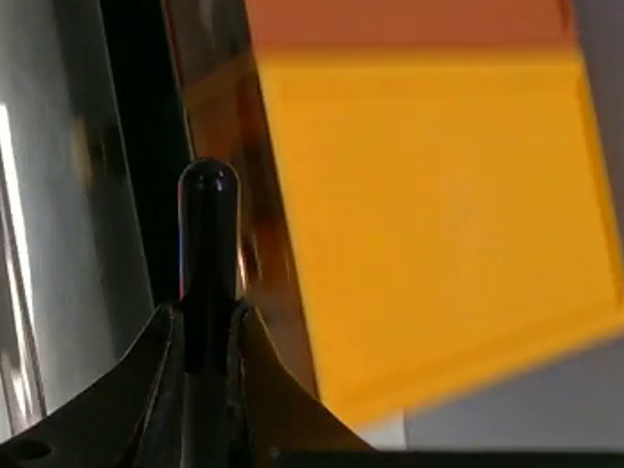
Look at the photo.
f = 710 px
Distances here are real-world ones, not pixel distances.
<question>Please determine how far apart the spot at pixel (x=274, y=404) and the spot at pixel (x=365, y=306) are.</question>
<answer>8.7 inches</answer>
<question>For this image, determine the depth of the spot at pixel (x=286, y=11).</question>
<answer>12.0 inches</answer>
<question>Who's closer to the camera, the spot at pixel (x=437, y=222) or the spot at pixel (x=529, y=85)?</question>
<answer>the spot at pixel (x=437, y=222)</answer>
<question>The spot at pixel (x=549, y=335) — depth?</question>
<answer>15.0 inches</answer>
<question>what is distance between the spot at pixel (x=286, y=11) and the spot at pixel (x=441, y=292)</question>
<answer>5.8 inches</answer>
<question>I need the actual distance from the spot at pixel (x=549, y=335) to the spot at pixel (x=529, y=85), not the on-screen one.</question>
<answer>5.4 inches</answer>
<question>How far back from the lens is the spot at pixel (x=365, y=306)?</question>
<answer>12.2 inches</answer>
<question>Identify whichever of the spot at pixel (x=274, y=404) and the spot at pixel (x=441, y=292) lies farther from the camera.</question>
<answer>the spot at pixel (x=441, y=292)</answer>
